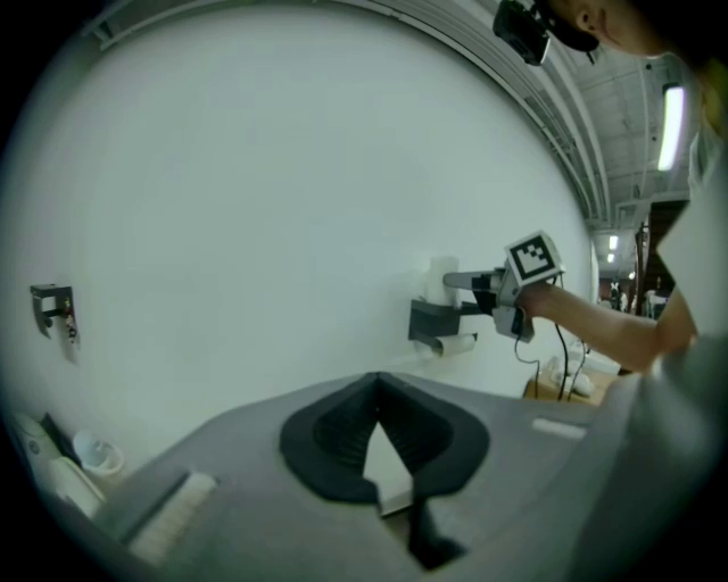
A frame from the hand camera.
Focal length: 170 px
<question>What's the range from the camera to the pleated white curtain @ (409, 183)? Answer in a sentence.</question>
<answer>I can't answer that: there isn't a pleated white curtain in the photo.</answer>
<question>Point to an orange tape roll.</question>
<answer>I don't see the orange tape roll anywhere in the frame.</answer>
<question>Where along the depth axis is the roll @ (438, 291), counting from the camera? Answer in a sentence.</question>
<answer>From the lens, the roll @ (438, 291) is about 33 cm away.</answer>
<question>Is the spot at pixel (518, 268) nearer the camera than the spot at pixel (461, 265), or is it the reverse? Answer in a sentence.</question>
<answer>Of the spot at pixel (518, 268) and the spot at pixel (461, 265), the lower depth value goes to the spot at pixel (518, 268).</answer>
